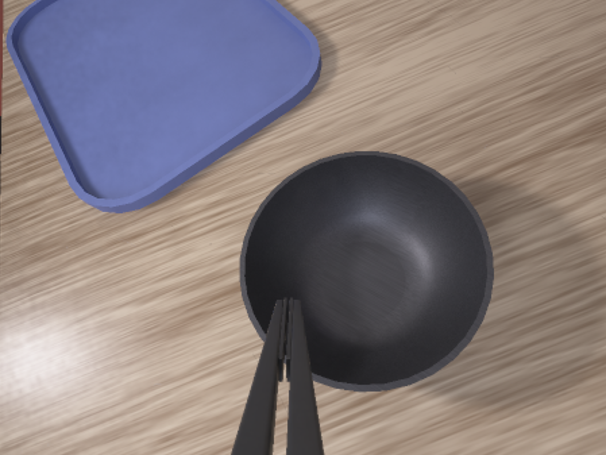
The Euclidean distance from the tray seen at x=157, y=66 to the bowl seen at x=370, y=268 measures 0.270 m.
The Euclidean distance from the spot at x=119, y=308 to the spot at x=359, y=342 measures 0.165 m.
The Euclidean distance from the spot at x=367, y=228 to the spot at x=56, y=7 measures 0.431 m.
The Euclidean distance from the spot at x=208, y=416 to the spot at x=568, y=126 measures 0.296 m.
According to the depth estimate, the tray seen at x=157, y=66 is 0.364 m from the camera.
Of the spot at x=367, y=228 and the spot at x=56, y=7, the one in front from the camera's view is the spot at x=367, y=228.
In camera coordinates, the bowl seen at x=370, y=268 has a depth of 0.252 m.
